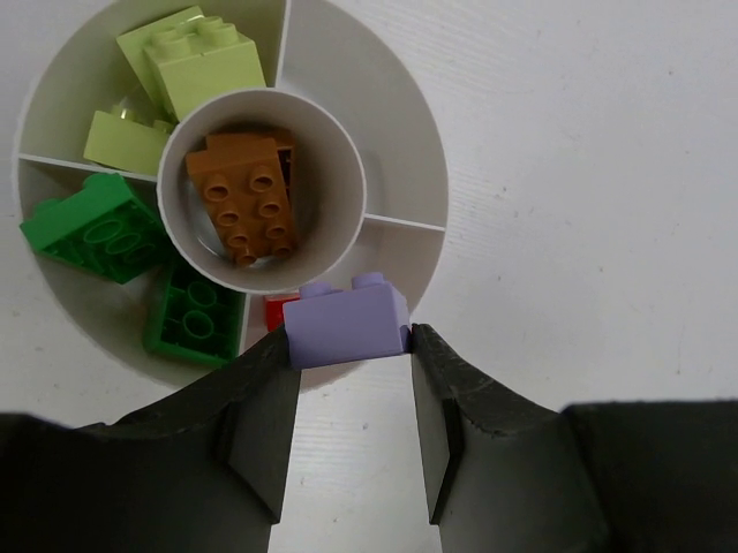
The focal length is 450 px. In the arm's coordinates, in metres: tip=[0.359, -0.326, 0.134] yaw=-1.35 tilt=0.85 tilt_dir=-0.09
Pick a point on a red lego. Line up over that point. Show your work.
Red lego: pixel (270, 311)
Where the gripper would land: (354, 332)
Gap right in the image ≈ -0.017 m
Gap up in the image ≈ -0.005 m, ignoring height (the point only appears above the landing spot because of the viewpoint)
Image right, in the arm's axes = (cos(yaw), sin(yaw)) = (cos(-1.35), sin(-1.35)) = (0.219, -0.976)
Image up, in the arm's axes = (-sin(yaw), cos(yaw)) = (0.976, 0.219)
Move = gap right × image right + gap up × image up = -0.017 × (0.219, -0.976) + (-0.005) × (0.976, 0.219) = (-0.009, 0.015) m
New position = tip + move = (0.359, -0.326) + (-0.009, 0.015) = (0.350, -0.311) m
Length of the move = √((-0.009)² + 0.015²) = 0.017 m
Lined up already (within 0.02 m)? 0.017 < 0.02, so yes
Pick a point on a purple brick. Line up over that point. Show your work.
Purple brick: pixel (334, 327)
Where the gripper would land: (354, 332)
Gap right in the image ≈ -0.011 m
Gap up in the image ≈ 0.006 m
Image right, in the arm's axes = (cos(yaw), sin(yaw)) = (cos(-1.35), sin(-1.35)) = (0.219, -0.976)
Image up, in the arm's axes = (-sin(yaw), cos(yaw)) = (0.976, 0.219)
Move = gap right × image right + gap up × image up = -0.011 × (0.219, -0.976) + 0.006 × (0.976, 0.219) = (0.003, 0.012) m
New position = tip + move = (0.359, -0.326) + (0.003, 0.012) = (0.362, -0.314) m
Length of the move = √(0.003² + 0.012²) = 0.012 m
Lined up already (within 0.02 m)? 0.012 < 0.02, so yes
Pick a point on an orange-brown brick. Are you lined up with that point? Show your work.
Orange-brown brick: pixel (236, 177)
Where the gripper would land: (354, 332)
Gap right in the image ≈ -0.034 m
Gap up in the image ≈ 0.053 m
Image right, in the arm's axes = (cos(yaw), sin(yaw)) = (cos(-1.35), sin(-1.35)) = (0.219, -0.976)
Image up, in the arm's axes = (-sin(yaw), cos(yaw)) = (0.976, 0.219)
Move = gap right × image right + gap up × image up = -0.034 × (0.219, -0.976) + 0.053 × (0.976, 0.219) = (0.044, 0.045) m
New position = tip + move = (0.359, -0.326) + (0.044, 0.045) = (0.403, -0.281) m
Length of the move = √(0.044² + 0.045²) = 0.063 m
Lined up (within 0.02 m)? 0.063 ≥ 0.02, so no
